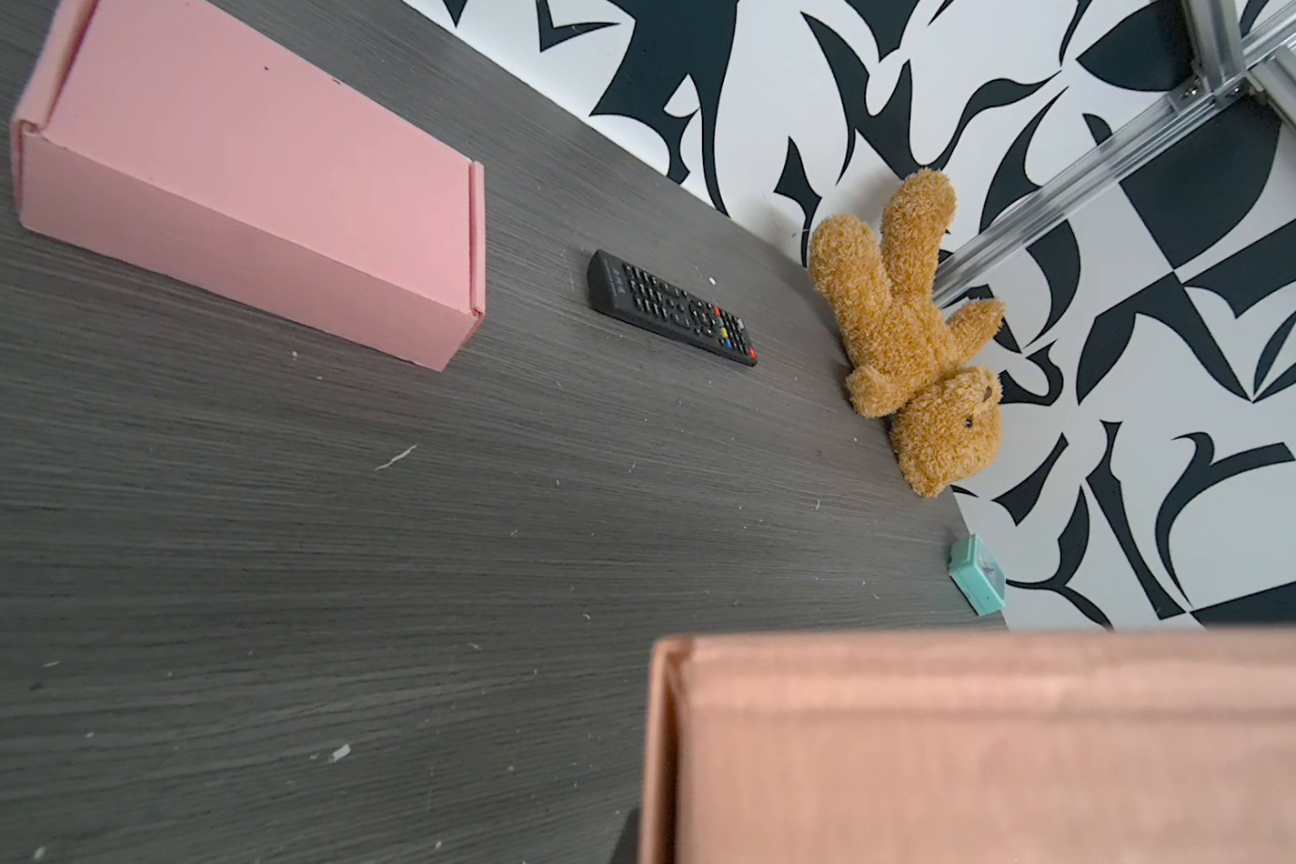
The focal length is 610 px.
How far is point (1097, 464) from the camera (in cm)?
71.8
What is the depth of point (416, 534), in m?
0.265
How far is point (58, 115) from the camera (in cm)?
19.4
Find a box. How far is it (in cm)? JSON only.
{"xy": [204, 161], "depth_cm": 22.3}
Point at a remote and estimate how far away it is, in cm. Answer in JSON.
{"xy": [628, 294], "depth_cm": 41.3}
